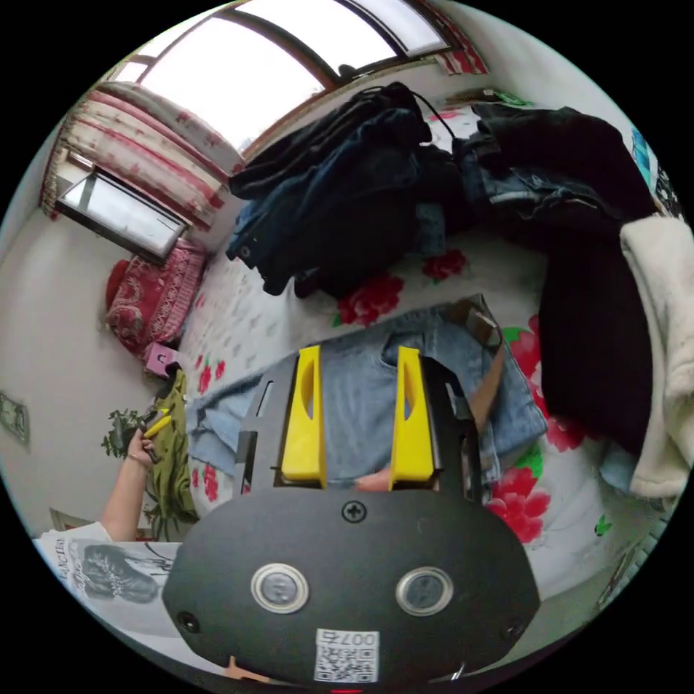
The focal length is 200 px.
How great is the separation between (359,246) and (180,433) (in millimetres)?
1047

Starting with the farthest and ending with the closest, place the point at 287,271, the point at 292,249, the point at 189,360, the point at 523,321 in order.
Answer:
the point at 189,360 → the point at 287,271 → the point at 292,249 → the point at 523,321

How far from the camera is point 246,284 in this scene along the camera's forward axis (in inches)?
34.38

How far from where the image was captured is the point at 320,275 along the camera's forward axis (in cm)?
45.3

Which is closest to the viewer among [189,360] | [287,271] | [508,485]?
[508,485]

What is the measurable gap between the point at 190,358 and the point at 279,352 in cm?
91.1

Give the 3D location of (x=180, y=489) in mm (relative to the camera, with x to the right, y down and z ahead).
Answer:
(-728, 608, 579)

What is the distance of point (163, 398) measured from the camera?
91.7cm

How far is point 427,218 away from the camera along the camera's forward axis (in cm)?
26.9

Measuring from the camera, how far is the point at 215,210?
1.28 m

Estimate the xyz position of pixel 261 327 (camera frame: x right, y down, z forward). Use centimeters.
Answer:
(-28.0, -6.6, 63.9)

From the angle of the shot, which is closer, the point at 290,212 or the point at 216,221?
the point at 290,212

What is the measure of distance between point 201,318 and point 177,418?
68.6 centimetres

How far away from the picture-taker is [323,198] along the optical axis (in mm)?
263

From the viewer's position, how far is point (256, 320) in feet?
2.22

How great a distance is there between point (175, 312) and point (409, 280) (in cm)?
181.5

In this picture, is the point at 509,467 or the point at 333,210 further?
the point at 333,210

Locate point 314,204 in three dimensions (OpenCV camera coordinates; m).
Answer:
(-0.049, -0.219, 0.270)

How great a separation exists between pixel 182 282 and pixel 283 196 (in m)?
1.78

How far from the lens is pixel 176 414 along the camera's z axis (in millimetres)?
768

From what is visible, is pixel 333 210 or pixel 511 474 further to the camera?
pixel 333 210

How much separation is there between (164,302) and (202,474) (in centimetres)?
144.7

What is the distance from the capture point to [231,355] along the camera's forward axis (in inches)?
27.45
